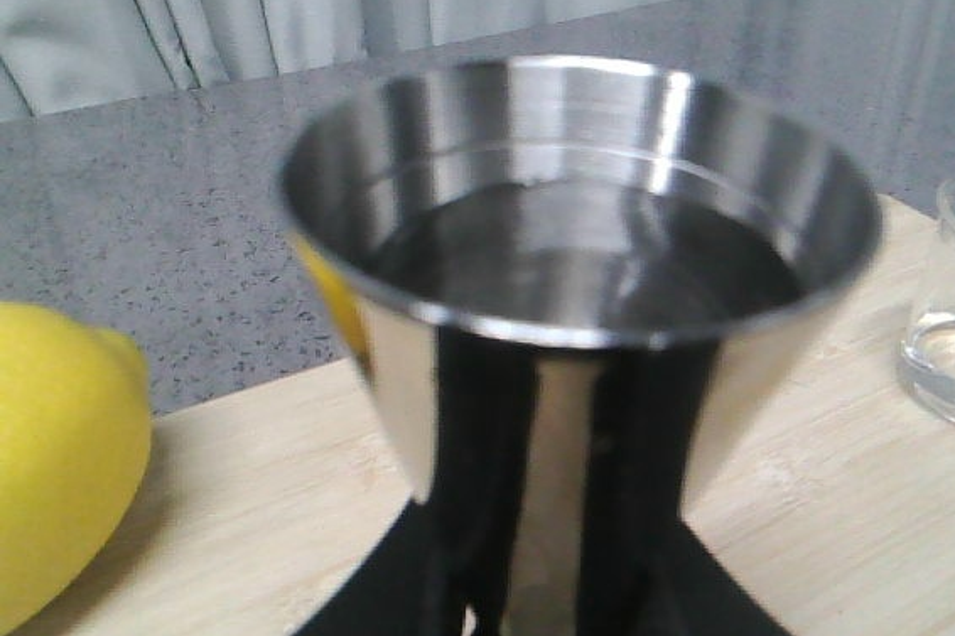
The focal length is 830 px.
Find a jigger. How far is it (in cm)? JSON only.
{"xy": [591, 253], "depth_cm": 9.8}
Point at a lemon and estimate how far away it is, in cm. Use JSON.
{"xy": [73, 380], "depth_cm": 17.5}
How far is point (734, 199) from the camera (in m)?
0.090
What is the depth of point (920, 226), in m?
0.337
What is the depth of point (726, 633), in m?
0.073
